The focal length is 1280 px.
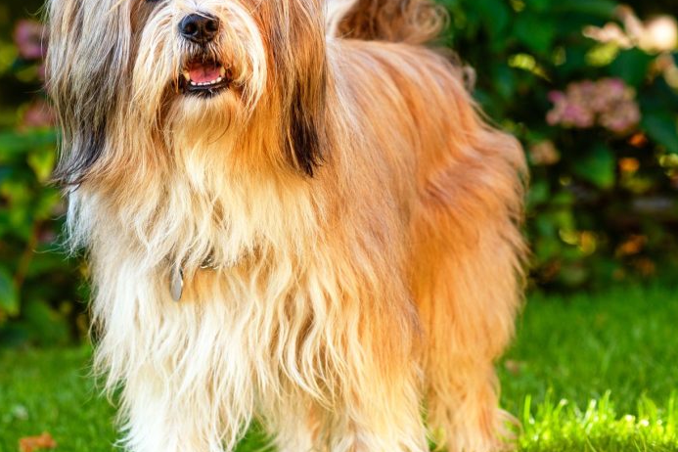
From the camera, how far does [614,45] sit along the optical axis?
750cm

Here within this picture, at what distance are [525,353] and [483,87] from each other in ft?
5.14

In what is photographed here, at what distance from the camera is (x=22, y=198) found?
640 centimetres

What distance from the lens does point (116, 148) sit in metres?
3.26

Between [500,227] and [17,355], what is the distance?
3.15m

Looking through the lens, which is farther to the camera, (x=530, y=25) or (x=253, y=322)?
(x=530, y=25)

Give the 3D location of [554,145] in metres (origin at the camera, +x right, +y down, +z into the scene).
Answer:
(1.16, -0.44, 6.93)

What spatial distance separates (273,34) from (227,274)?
2.15ft

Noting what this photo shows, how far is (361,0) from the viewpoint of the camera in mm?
4526

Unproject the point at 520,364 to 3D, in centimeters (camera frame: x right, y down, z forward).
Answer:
(78, 60, 554)

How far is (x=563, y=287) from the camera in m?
7.19

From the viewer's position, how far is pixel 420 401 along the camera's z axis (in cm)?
384

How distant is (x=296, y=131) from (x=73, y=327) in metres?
4.14

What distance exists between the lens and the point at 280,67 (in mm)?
3230

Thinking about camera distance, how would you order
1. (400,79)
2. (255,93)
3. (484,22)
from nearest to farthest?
(255,93), (400,79), (484,22)

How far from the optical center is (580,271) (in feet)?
23.3

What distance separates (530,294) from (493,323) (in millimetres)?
2998

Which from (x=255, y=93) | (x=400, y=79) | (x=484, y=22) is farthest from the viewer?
(x=484, y=22)

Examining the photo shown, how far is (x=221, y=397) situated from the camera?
11.6 feet

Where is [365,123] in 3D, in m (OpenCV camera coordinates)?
(0.08, -0.30, 3.71)

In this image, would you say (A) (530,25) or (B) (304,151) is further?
(A) (530,25)

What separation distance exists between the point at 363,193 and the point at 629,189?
4059 mm
